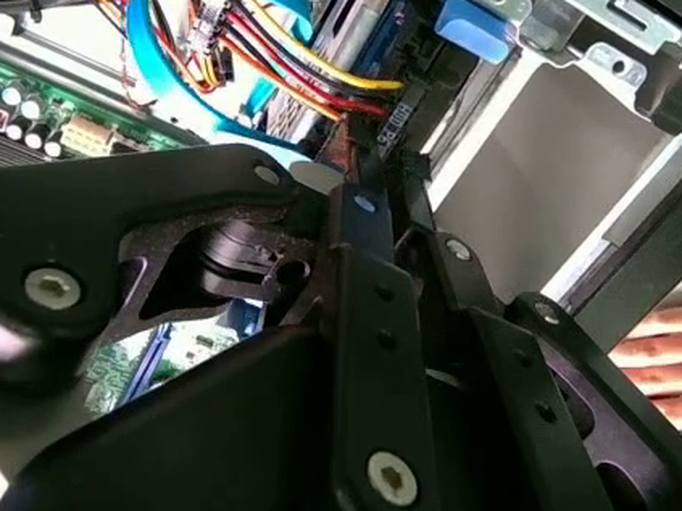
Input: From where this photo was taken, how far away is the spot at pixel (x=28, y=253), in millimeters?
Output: 71
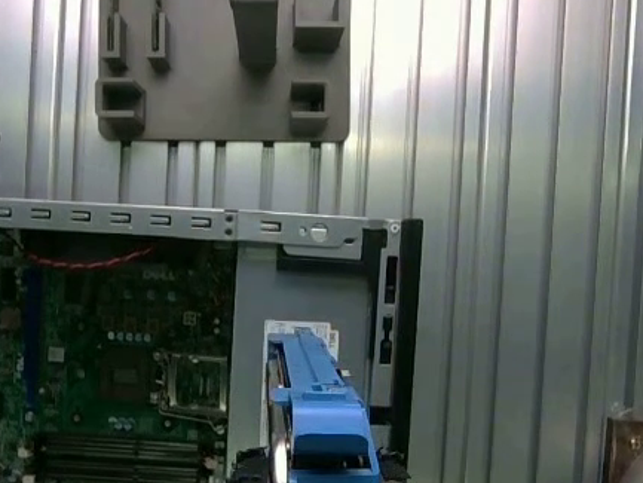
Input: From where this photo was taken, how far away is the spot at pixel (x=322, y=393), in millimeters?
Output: 149
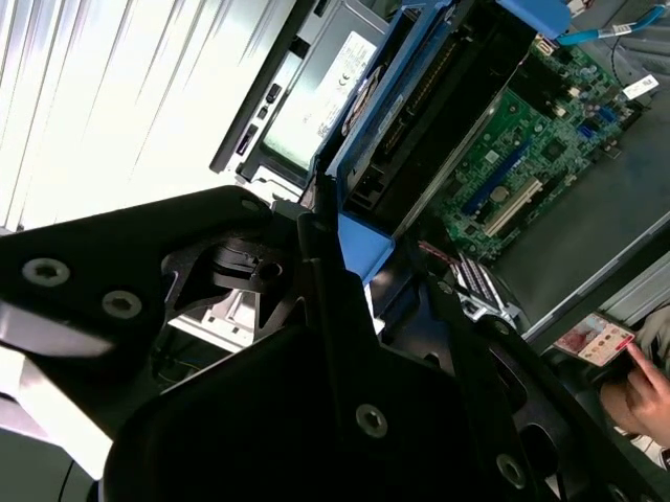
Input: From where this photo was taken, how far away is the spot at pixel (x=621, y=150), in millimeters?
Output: 442
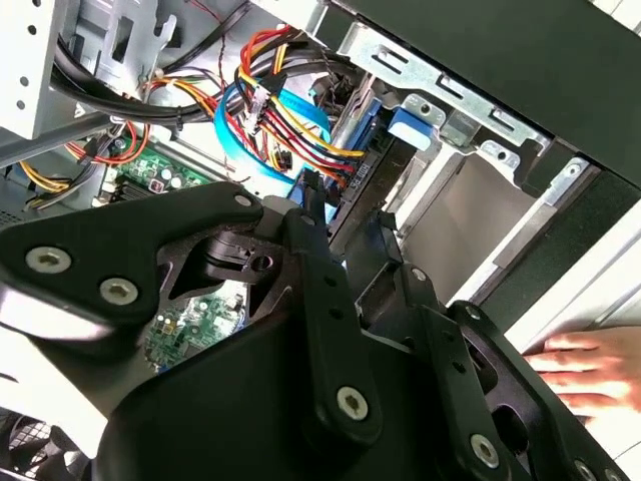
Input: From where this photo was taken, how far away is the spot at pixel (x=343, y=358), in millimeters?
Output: 72
